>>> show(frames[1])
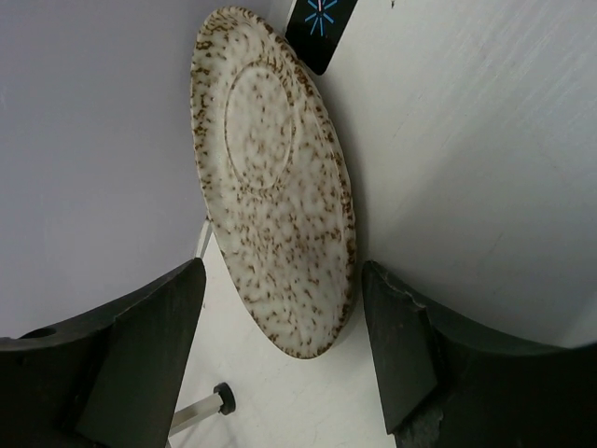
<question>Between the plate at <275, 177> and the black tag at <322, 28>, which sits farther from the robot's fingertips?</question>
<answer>the black tag</answer>
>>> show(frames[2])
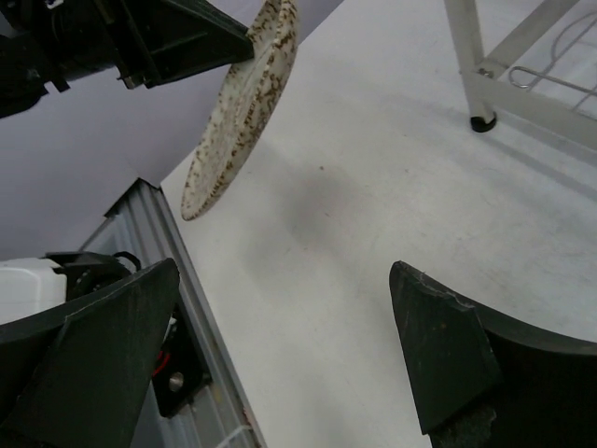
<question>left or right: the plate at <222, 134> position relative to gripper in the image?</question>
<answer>left</answer>
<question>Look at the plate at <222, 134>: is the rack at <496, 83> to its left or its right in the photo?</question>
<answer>right</answer>
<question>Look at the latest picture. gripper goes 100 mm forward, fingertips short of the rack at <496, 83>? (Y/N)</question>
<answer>Y</answer>
